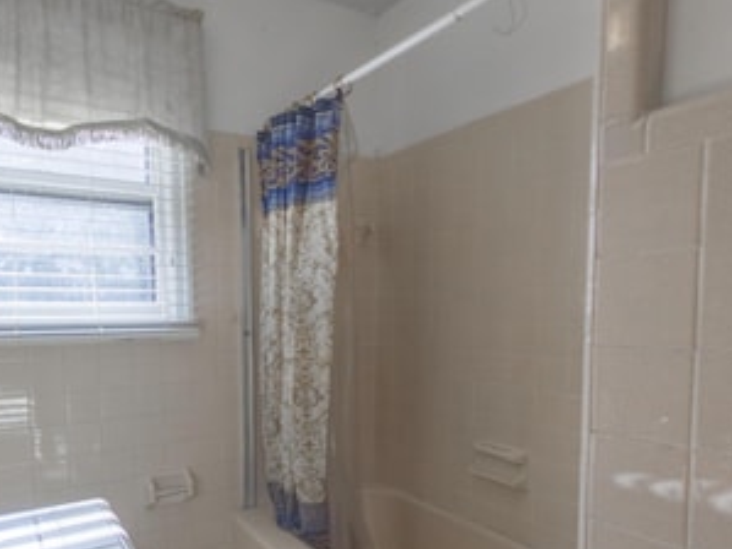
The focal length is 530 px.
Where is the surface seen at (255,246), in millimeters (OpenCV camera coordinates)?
(-442, -88, 1993)

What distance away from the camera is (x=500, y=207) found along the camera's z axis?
1985mm

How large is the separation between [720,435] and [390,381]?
1.74m

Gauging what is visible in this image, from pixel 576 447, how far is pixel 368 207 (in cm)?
127

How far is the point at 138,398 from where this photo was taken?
5.54 ft

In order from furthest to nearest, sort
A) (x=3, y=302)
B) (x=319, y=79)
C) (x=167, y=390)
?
(x=319, y=79) > (x=167, y=390) > (x=3, y=302)

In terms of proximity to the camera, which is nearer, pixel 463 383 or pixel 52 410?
pixel 52 410

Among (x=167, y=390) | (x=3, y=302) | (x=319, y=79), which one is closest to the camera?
(x=3, y=302)

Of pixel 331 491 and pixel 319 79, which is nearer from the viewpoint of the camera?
pixel 331 491

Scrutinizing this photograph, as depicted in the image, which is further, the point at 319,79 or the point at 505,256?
the point at 319,79

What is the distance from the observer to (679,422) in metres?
0.66

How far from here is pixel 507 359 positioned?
190 cm

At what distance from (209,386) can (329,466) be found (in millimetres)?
532

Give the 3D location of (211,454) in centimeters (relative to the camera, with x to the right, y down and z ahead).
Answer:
(-60, 69, 184)

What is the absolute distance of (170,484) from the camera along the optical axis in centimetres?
171

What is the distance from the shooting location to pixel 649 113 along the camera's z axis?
721mm

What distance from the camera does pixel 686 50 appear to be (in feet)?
2.39

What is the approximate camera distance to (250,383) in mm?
1936

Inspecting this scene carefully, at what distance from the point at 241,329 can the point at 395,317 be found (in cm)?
70

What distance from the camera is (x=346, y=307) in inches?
78.2

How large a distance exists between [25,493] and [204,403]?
2.17 feet

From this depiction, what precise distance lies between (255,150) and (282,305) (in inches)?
24.3

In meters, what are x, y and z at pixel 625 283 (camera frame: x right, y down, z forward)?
(0.30, 0.02, 0.72)
